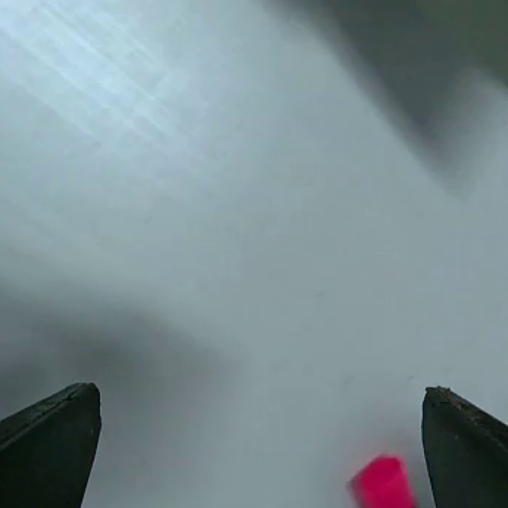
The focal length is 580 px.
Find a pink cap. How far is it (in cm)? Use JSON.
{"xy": [380, 486], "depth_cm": 28.7}
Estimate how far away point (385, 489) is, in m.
0.288
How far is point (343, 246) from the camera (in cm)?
24.3
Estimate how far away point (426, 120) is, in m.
0.245
